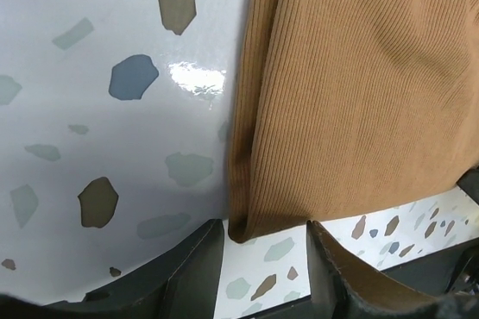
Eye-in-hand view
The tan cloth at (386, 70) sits 0.08m from the gripper's fingertips.
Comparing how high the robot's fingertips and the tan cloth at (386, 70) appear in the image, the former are lower.
